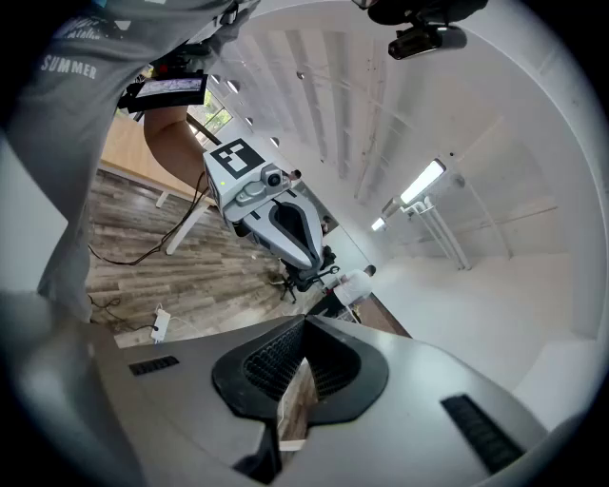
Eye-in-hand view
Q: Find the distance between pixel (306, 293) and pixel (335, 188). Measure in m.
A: 3.82 m.
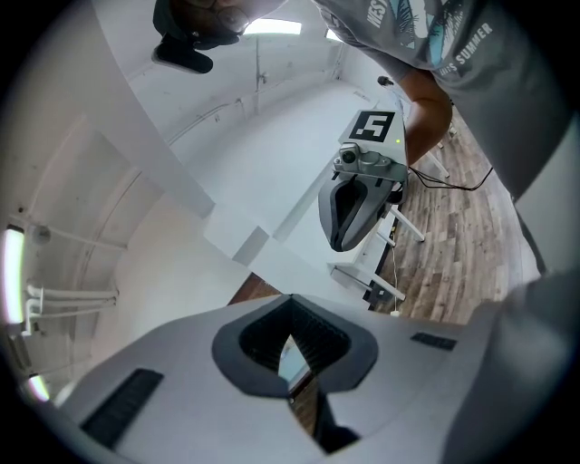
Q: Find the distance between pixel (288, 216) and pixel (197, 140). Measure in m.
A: 1.67 m.
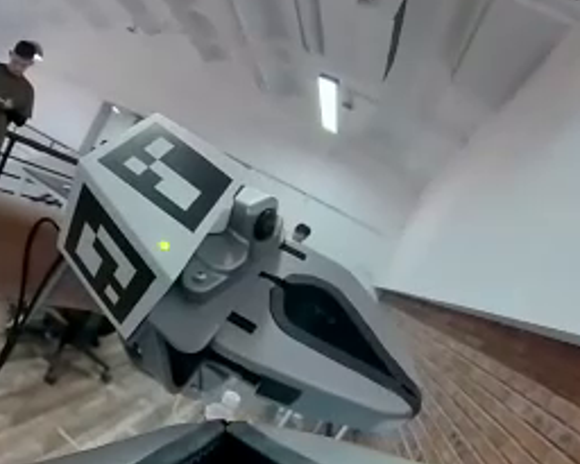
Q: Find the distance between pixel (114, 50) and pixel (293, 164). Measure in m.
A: 3.25 m.
